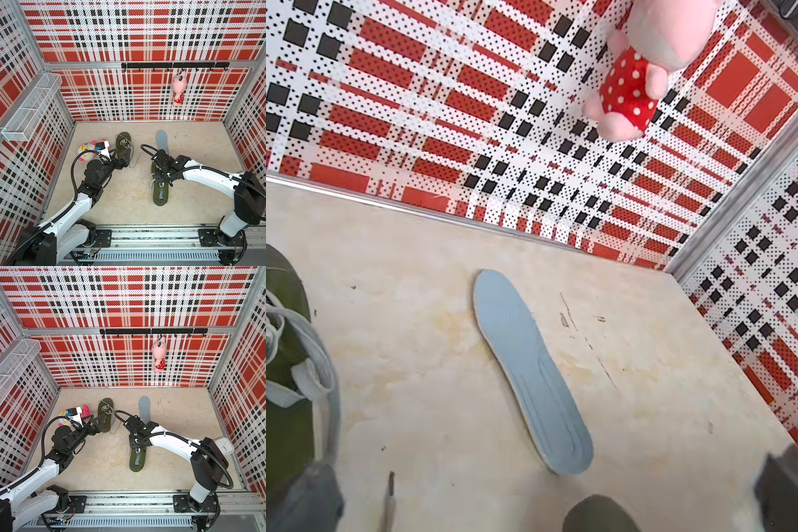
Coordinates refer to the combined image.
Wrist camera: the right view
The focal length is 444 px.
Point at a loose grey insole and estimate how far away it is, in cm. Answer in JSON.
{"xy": [531, 369], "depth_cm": 46.2}
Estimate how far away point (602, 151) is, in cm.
69.8
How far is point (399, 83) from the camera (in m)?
0.510
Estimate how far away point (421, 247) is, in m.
0.521
